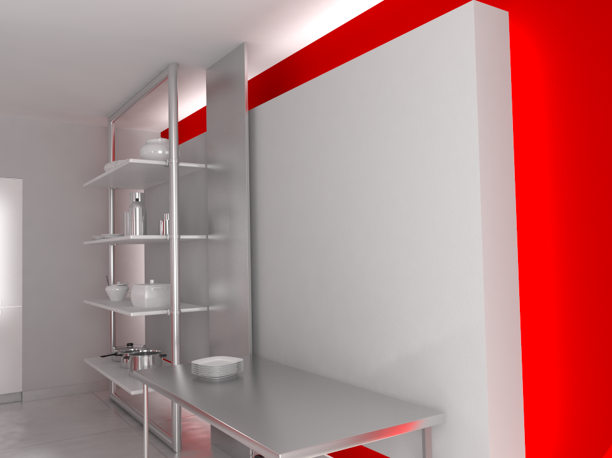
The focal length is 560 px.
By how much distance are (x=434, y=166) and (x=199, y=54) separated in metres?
2.09

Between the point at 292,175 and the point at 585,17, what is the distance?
63.2 inches

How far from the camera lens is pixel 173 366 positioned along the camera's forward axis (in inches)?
120

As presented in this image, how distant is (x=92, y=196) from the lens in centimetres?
547

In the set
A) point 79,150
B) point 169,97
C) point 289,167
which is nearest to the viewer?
point 289,167

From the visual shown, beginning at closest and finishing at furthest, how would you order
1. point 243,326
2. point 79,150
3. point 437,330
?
point 437,330 → point 243,326 → point 79,150

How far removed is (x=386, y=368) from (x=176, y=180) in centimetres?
203

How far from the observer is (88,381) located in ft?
17.6

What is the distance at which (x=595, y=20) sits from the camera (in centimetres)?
195

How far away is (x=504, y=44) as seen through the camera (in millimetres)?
2110

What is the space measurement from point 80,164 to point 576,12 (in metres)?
4.67

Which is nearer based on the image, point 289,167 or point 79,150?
point 289,167

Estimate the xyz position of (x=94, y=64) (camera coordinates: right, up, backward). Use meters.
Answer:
(-1.44, 1.12, -3.79)

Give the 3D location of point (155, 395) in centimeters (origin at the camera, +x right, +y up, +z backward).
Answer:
(-140, -155, -518)

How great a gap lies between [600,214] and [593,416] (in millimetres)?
709

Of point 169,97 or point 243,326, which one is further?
point 169,97

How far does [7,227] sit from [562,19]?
4796 millimetres

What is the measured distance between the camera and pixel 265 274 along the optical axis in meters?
3.32

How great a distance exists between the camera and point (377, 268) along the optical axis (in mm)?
2466

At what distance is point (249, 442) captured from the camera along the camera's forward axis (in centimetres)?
184

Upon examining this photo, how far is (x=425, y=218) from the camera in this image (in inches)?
87.5

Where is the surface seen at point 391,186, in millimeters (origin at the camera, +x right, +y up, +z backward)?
(370, 185, -2391)

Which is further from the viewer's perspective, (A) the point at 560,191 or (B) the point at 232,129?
(B) the point at 232,129
